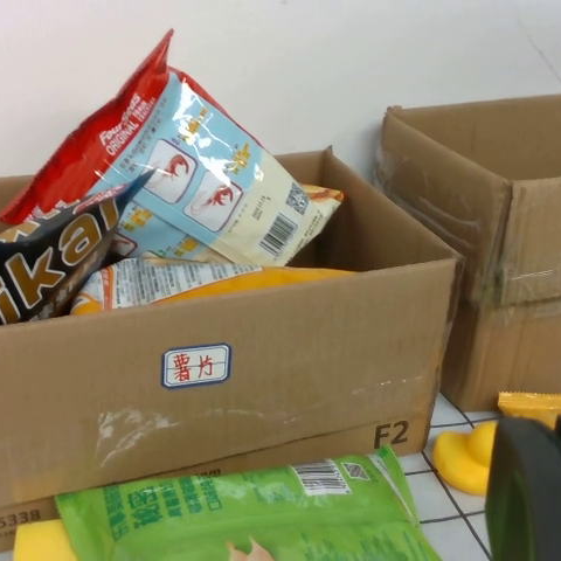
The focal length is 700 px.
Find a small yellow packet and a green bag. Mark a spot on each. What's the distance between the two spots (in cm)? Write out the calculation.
Small yellow packet: pixel (544, 408), depth ~ 49.9 cm
Green bag: pixel (346, 508), depth ~ 37.8 cm
Difference in the image plane ~ 15.5 cm
Depth difference = 49.9 - 37.8 = 12.1 cm
Total distance = sqrt(difference in the image plane**2 + depth difference**2) = sqrt(15.5**2 + 12.1**2) = 19.7 cm
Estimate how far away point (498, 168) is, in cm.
62.4
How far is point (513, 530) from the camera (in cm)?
9.8
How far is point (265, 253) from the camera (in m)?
0.497
